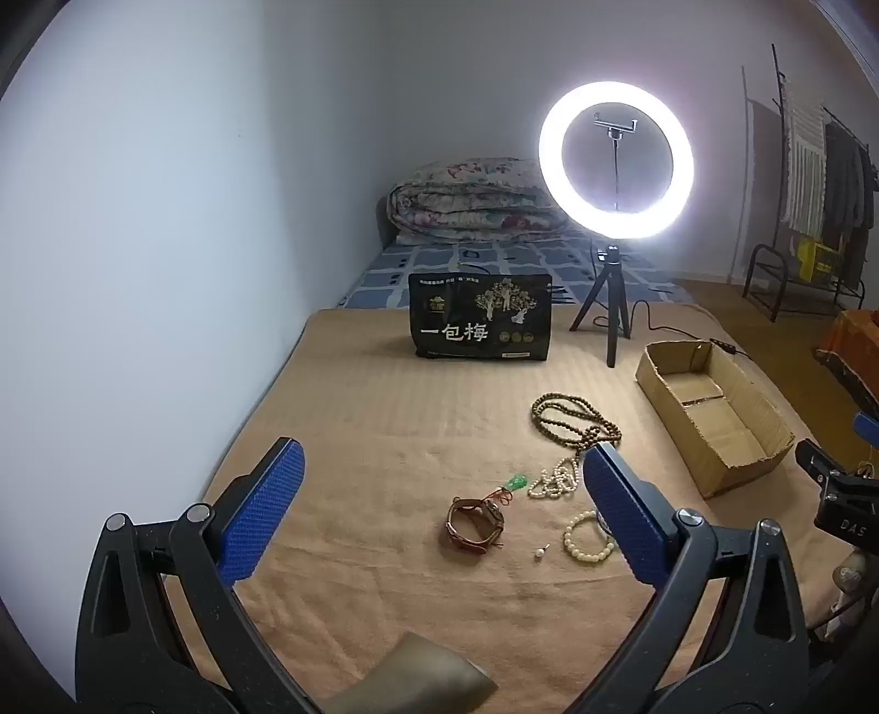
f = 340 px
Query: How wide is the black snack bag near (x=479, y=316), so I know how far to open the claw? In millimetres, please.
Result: Roughly 144mm
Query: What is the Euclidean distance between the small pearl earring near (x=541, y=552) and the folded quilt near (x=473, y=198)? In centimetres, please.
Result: Roughly 118.3cm
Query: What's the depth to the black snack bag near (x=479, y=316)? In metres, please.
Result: Roughly 0.555m
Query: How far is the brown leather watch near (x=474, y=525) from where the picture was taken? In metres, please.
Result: Roughly 0.322m
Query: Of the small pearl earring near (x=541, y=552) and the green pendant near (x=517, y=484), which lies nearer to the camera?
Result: The small pearl earring
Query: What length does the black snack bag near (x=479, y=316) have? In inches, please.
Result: Roughly 9.3in
